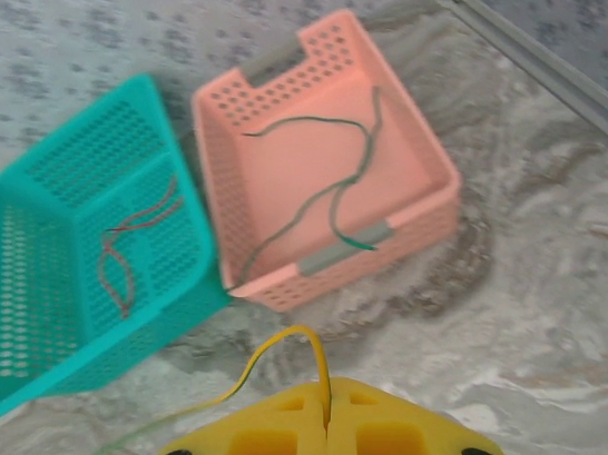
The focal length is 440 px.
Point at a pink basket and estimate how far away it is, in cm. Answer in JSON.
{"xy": [309, 161], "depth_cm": 50.8}
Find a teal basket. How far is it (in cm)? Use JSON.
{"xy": [56, 336], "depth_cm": 48.0}
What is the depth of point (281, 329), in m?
0.422
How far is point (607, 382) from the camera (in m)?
0.305
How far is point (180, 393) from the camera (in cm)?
43.1
